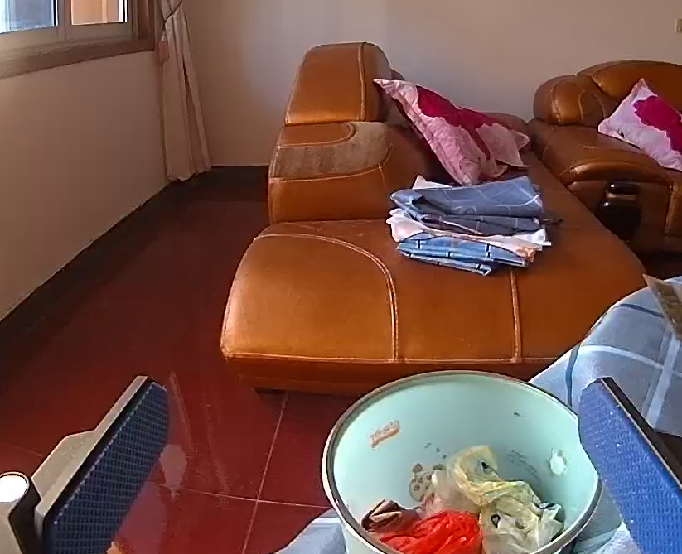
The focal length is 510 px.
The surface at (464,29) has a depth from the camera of 8.1 ft.
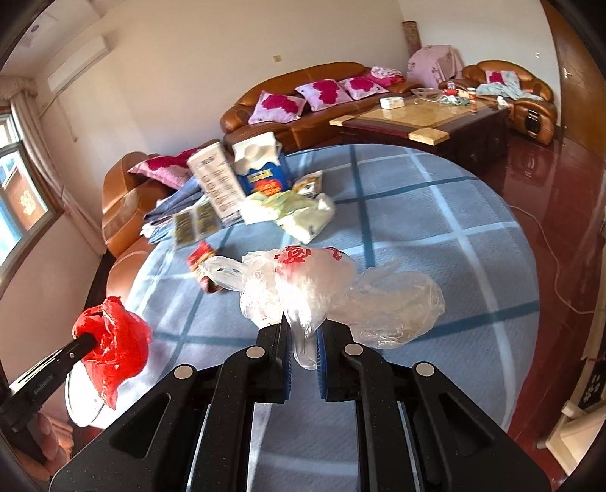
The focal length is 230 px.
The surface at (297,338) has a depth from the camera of 0.3 ft.
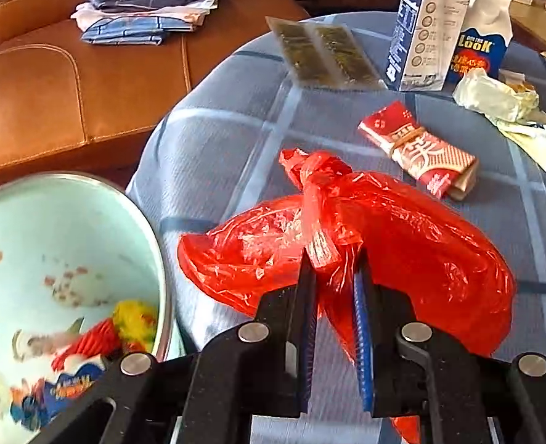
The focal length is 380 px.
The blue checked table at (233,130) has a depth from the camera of 0.9 ft.
